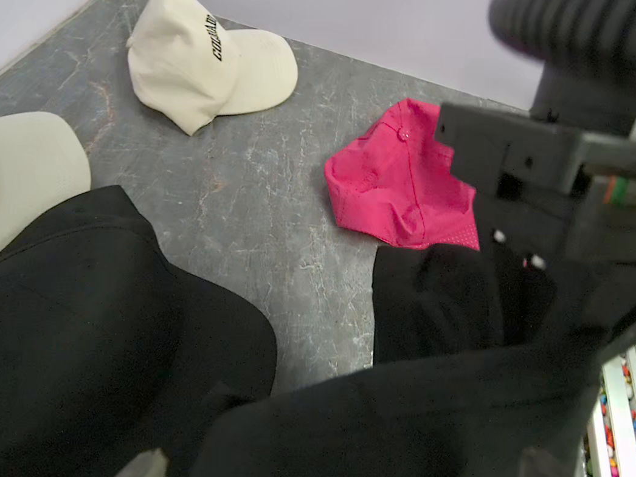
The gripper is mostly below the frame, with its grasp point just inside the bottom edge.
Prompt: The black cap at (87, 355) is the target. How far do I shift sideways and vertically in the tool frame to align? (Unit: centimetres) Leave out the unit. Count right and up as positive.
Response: [-14.6, -7.8]

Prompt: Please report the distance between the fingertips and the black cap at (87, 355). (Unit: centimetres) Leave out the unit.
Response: 20.8

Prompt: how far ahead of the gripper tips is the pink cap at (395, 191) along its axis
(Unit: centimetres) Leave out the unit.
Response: 38.4

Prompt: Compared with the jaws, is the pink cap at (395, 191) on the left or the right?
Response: right

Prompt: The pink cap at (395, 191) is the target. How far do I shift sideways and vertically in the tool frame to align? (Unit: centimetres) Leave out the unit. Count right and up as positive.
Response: [7.2, -7.6]

